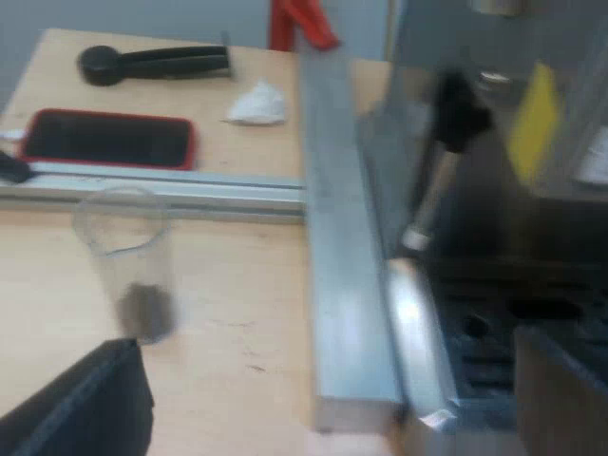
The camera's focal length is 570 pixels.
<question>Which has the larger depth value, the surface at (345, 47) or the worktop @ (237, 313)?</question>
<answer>The surface at (345, 47) is further.</answer>
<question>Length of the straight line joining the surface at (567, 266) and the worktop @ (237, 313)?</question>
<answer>Best guess: 24.9 cm.</answer>
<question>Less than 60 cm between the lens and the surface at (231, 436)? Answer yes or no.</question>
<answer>Yes.</answer>
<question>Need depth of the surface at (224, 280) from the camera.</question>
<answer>About 45.5 cm.</answer>
